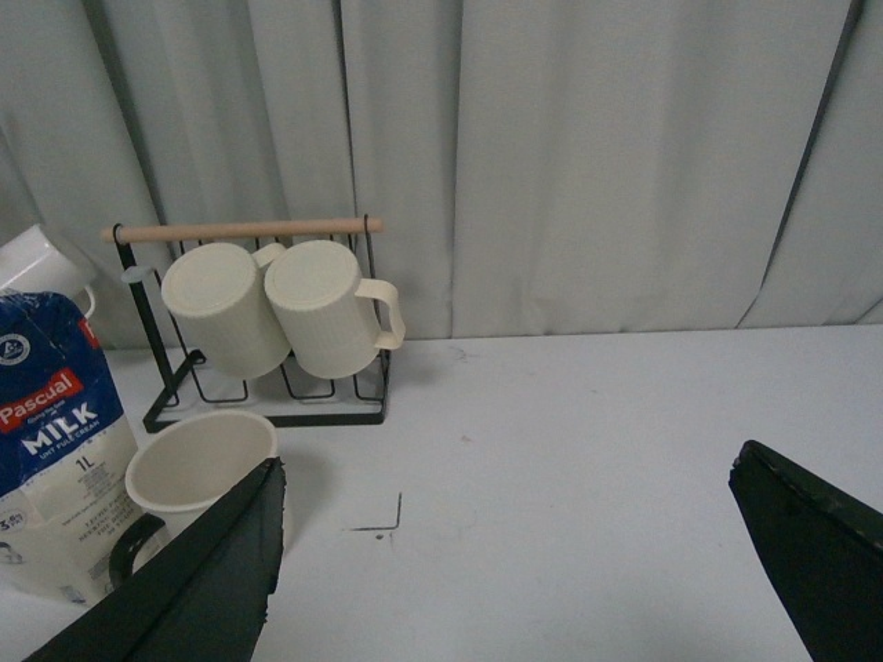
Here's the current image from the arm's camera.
fingertip-to-cup located at (197, 470) distance: 357 millimetres.
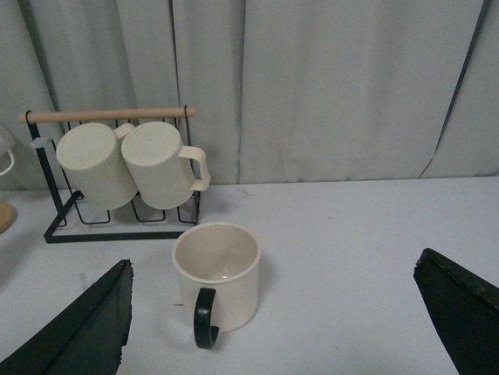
fingertip-to-wooden bar located at (110, 115) distance: 438 millimetres.
